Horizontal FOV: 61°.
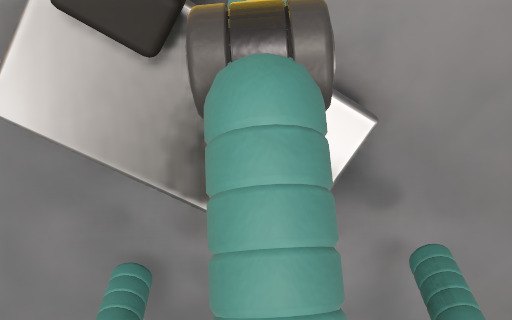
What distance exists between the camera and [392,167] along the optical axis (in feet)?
0.506

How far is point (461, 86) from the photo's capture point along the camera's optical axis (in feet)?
0.451

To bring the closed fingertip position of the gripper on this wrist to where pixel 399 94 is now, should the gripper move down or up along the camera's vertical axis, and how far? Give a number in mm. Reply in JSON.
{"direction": "up", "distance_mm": 32}

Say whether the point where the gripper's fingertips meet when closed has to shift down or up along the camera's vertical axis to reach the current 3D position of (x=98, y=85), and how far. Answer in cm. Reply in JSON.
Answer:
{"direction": "up", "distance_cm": 3.2}

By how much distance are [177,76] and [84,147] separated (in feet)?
0.110

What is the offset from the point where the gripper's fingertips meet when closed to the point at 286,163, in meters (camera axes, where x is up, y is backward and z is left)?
(0.011, 0.090, 0.003)

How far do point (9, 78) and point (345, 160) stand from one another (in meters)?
0.097

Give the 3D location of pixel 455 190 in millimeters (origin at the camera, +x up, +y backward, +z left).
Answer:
(-11, -160, -73)

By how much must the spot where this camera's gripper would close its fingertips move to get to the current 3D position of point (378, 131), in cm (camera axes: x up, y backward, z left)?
(2.1, -1.4, -3.5)

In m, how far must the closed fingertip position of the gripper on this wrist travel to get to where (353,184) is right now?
0.040

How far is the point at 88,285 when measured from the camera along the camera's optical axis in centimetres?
18.7

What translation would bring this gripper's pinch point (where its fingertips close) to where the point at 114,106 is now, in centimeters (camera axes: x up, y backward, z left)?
(2.6, 1.2, 4.4)

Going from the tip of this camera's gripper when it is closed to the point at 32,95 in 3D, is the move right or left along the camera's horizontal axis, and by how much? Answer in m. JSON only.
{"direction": "left", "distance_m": 0.065}

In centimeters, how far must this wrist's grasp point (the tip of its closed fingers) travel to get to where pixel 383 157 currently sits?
4.5

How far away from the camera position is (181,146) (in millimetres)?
127

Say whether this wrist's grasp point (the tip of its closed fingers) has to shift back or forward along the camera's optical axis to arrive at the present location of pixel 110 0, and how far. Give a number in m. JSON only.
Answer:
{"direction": "back", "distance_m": 0.031}

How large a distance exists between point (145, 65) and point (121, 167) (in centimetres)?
3.1

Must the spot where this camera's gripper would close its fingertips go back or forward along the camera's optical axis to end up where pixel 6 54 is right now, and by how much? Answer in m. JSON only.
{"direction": "back", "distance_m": 0.020}

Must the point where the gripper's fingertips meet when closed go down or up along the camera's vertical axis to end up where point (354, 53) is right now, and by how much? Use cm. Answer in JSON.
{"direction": "up", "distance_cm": 4.4}

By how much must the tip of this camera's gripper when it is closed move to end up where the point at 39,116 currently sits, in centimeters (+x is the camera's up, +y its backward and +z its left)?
(2.3, 1.3, 6.4)
